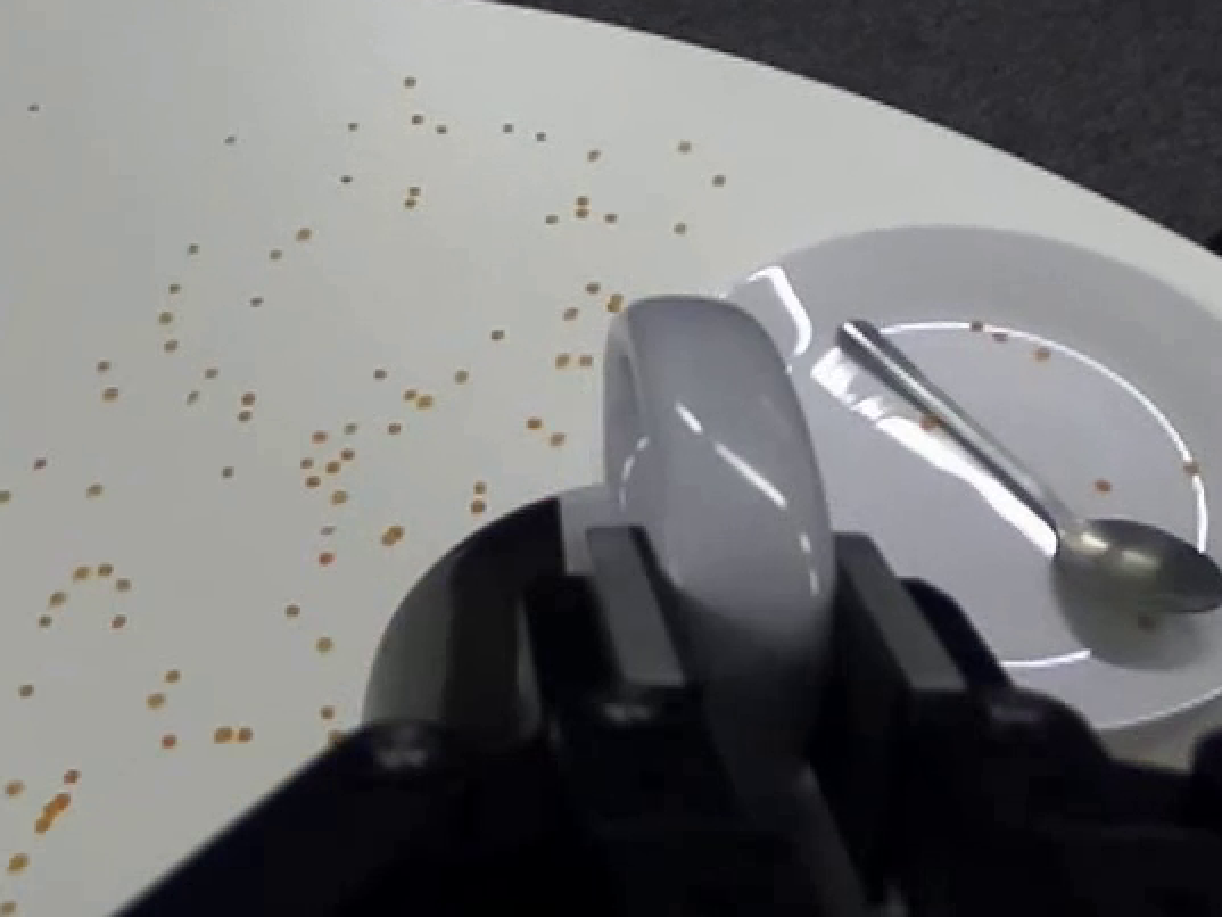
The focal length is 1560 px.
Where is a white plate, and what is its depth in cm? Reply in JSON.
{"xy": [1077, 353], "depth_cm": 48.9}
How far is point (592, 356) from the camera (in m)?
0.513
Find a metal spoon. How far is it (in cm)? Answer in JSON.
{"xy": [1118, 554], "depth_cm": 42.7}
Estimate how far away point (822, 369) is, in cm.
49.4
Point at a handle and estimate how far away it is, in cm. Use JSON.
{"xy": [865, 342], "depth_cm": 49.9}
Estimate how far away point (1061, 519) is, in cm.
45.0
